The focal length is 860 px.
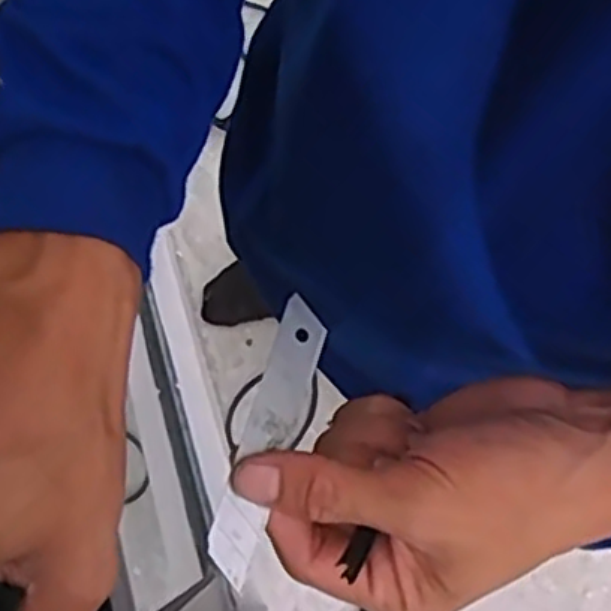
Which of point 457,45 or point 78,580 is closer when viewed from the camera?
point 78,580

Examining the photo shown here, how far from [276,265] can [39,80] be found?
217mm

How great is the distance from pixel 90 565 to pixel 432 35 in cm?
20.2

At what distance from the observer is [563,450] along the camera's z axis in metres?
0.30

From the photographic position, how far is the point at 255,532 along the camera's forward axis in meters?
0.30

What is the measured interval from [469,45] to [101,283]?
14.1cm

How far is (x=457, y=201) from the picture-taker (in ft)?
1.02

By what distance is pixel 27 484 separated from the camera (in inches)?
9.33

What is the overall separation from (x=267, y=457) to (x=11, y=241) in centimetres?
11.3

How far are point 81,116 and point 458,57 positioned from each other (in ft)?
0.41

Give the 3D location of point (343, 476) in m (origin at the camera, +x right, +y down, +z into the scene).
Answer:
(0.012, 0.055, 0.293)

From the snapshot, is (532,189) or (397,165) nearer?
(532,189)

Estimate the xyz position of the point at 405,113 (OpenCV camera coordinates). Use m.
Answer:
(0.037, -0.072, 0.320)

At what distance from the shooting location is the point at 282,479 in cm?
29.8

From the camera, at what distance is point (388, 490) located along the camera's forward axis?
290 millimetres

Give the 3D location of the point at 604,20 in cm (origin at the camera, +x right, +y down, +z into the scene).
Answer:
(8.0, -7.7, 23.5)

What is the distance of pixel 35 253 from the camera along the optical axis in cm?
26.7

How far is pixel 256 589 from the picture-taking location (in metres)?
1.15

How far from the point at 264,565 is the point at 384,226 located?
87.1 centimetres

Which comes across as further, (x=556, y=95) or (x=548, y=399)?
(x=548, y=399)

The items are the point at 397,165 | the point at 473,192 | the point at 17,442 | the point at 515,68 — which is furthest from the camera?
the point at 397,165

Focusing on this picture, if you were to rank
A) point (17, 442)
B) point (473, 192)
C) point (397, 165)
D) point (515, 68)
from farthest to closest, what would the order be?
point (397, 165) → point (473, 192) → point (515, 68) → point (17, 442)

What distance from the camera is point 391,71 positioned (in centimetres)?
31.8
